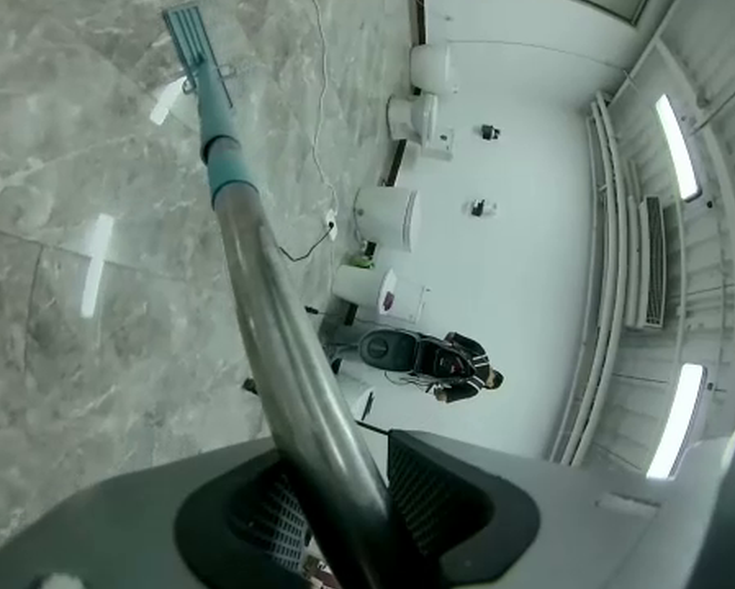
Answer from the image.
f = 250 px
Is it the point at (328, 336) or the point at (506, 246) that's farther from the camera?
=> point at (506, 246)
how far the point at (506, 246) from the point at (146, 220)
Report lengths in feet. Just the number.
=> 9.5
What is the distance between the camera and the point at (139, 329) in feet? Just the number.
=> 1.7
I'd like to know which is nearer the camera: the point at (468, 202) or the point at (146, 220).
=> point at (146, 220)
